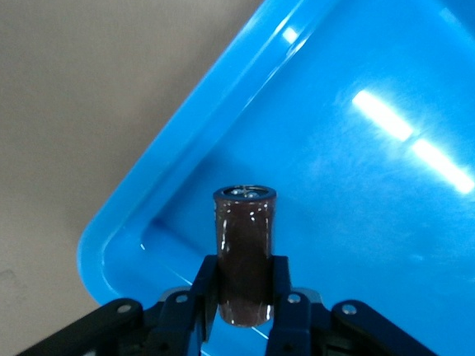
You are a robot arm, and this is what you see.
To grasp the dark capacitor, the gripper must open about 2.3 centimetres.
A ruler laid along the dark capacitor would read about 6.2 centimetres.
